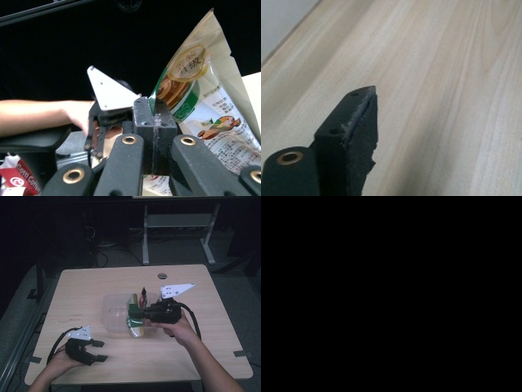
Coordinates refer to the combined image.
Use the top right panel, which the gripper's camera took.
1. Say which is more distant from the camera: the spot at pixel column 337, row 161 or the spot at pixel column 416, row 116.
A: the spot at pixel column 416, row 116 B: the spot at pixel column 337, row 161
A
2. In the actual world, the spot at pixel column 337, row 161 is how far from the spot at pixel column 520, row 156?
A: 12 centimetres B: 8 centimetres
A
3. What is the Euclidean distance between the spot at pixel column 416, row 116 and the spot at pixel column 515, row 4?
A: 14 centimetres B: 29 centimetres
A
4. Between the spot at pixel column 345, row 158 and the spot at pixel column 515, row 113, what's the distance?
A: 20 centimetres B: 13 centimetres
B
